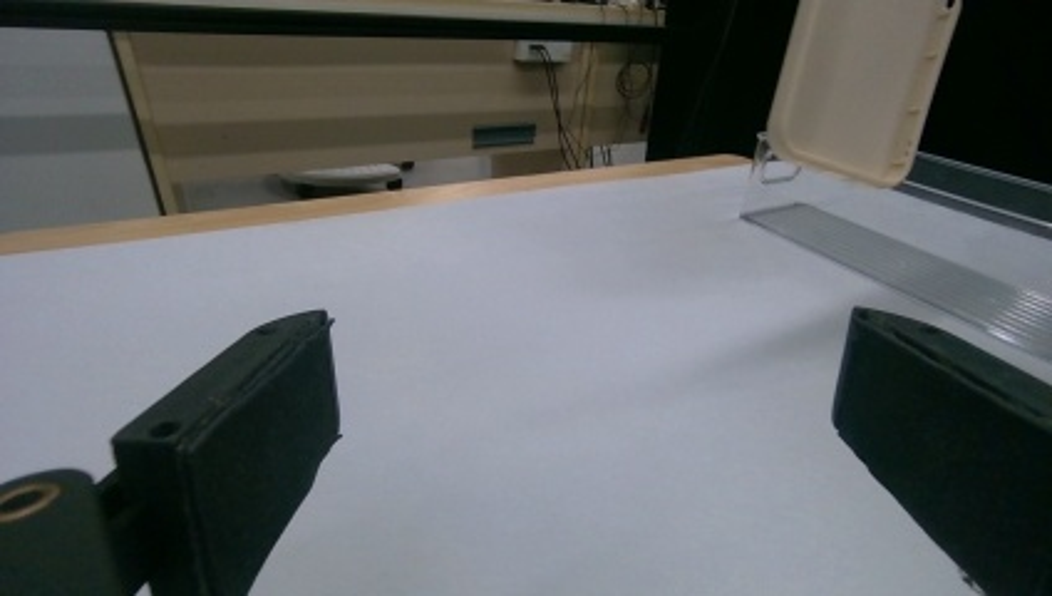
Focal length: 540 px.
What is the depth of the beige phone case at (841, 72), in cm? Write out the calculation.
Actual size ≈ 6.7 cm
Opposite edges: (787, 57), (931, 97)
Size in the image = √((931 - 787)² + (97 - 57)²) = 149 px
Distance from the camera = focal length × actual size / size in the image = 540 × 6.7 / 149 = 24.3 cm
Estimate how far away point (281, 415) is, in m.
0.07
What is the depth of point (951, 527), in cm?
7.4
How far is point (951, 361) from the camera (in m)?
0.07
